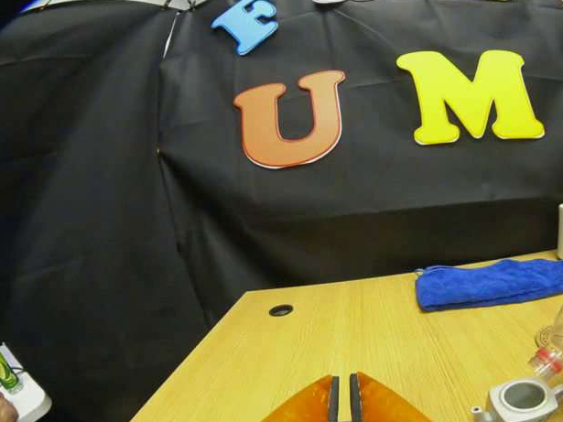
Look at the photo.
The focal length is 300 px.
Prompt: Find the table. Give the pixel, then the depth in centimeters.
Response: (313, 352), 38cm

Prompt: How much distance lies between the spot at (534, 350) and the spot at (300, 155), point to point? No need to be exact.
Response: 65cm

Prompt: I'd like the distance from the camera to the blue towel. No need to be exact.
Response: 41cm

